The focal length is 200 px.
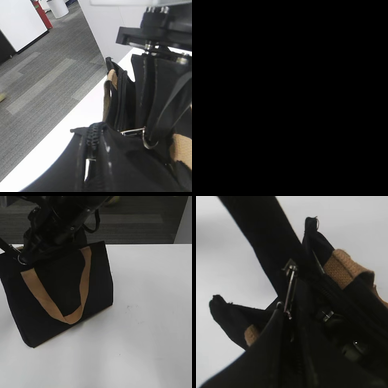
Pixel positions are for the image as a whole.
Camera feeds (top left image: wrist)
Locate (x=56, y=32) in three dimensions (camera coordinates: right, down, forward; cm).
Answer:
(-66.2, -104.8, 322.3)

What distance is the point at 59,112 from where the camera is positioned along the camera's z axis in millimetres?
1626

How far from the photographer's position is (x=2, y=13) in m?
2.993

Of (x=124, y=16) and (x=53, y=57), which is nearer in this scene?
(x=124, y=16)

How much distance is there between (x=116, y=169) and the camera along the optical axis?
76 mm

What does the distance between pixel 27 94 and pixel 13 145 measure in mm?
666

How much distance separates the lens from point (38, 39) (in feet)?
11.316

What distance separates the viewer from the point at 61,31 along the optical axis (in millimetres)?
3123

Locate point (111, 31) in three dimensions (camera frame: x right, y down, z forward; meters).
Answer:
(0.096, -0.402, 1.218)

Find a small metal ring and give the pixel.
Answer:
[147,140]

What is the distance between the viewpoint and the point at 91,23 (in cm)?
134.4

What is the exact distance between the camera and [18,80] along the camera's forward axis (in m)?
2.471

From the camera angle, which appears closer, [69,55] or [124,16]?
[124,16]

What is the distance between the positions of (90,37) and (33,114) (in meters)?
1.251

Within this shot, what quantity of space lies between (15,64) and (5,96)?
859 mm

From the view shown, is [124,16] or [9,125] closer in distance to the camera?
[124,16]

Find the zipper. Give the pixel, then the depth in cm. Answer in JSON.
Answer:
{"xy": [93, 144], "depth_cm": 9.9}

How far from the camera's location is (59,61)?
7.733ft

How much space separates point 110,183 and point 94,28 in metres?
1.394
